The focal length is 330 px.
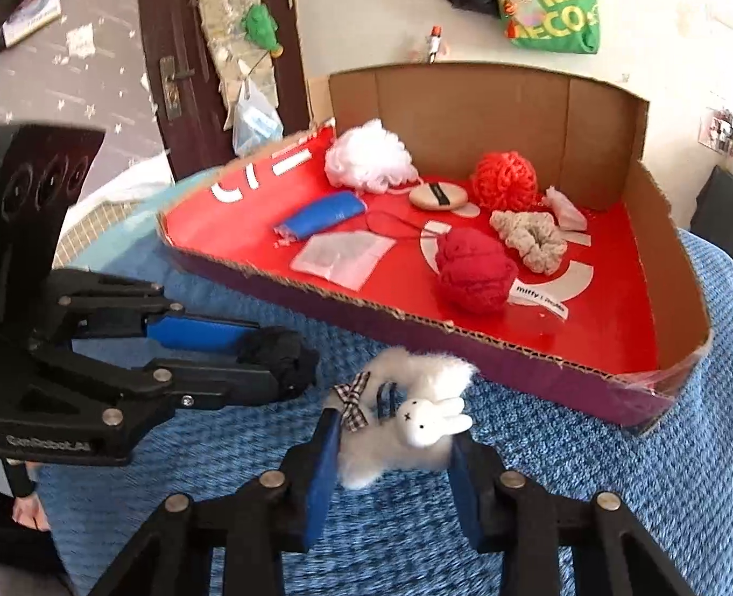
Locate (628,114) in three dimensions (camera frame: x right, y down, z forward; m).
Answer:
(0.234, -0.181, 0.198)

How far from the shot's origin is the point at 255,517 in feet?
0.197

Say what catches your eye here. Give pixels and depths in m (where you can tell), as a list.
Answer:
- checked bow [353, 402]: 0.121 m
- white fluffy scrunchie [417, 390]
- green bag [555, 8]
- blue knitted blanket [607, 460]: 0.104 m

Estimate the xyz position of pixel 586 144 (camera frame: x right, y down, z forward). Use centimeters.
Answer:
(20.7, -15.7, 24.4)

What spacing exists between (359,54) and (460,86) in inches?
49.58

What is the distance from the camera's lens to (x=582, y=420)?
0.122 m

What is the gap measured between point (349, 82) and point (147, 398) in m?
0.393

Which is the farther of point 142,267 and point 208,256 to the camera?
point 142,267

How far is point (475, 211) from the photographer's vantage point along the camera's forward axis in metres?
0.285

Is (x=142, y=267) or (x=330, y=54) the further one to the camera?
(x=330, y=54)

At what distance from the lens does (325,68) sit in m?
1.304

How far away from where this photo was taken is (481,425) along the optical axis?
132mm

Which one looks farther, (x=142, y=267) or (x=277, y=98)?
(x=277, y=98)

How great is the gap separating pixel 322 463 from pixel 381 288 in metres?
0.139

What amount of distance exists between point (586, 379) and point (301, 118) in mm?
1709

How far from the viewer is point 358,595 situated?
3.28 inches

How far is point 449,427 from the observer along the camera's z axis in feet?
0.306

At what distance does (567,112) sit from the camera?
0.237 metres
